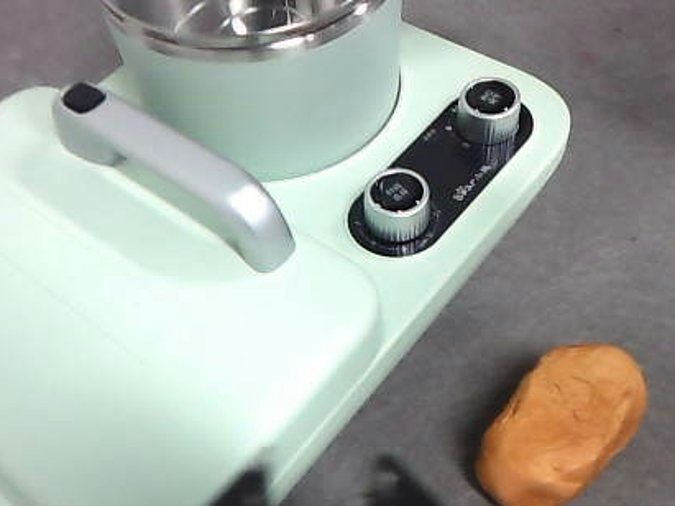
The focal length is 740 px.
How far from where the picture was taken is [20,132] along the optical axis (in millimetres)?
408

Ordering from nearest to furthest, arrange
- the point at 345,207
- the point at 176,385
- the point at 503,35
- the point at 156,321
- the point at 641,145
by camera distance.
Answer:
the point at 176,385 → the point at 156,321 → the point at 345,207 → the point at 641,145 → the point at 503,35

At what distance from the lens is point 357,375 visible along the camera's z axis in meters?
0.33

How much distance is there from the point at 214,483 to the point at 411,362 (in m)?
0.15

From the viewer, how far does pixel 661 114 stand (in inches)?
19.66

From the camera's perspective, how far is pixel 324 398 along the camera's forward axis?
0.31 metres

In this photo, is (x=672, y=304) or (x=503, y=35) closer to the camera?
(x=672, y=304)

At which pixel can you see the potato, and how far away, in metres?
(564,424), 0.326 metres

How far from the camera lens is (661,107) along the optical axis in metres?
0.50

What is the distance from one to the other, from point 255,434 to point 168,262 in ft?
0.32

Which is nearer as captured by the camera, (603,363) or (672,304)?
(603,363)

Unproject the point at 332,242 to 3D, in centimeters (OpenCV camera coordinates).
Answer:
(-0.3, -0.5, 37.7)

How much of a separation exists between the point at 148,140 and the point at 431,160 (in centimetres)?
15.3

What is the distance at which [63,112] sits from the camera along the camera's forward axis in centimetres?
36.1

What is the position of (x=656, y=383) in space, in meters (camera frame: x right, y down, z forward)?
(0.163, 0.067, 0.384)

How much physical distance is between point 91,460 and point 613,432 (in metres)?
0.22

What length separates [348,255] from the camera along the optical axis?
0.37 meters

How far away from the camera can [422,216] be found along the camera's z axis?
1.201ft
